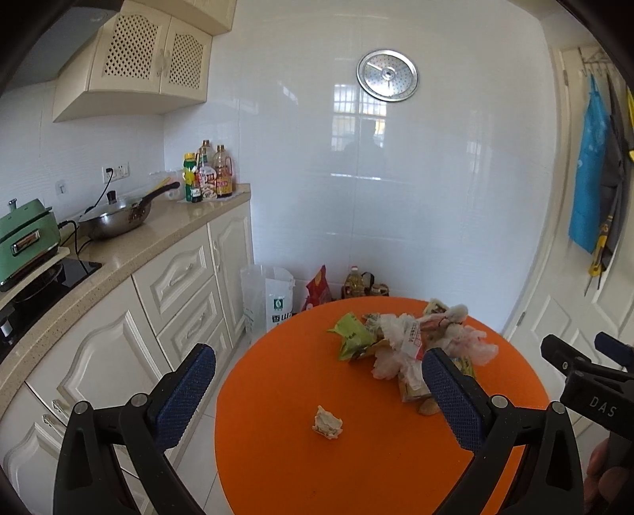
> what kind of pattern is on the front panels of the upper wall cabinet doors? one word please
lattice
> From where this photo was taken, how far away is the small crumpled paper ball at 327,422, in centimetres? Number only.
30.1
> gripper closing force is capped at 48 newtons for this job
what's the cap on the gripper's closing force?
the closing force is capped at 48 newtons.
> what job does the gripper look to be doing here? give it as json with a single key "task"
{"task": "clearing rubbish off the table"}
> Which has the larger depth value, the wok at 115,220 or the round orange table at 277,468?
wok
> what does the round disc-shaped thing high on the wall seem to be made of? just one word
metal
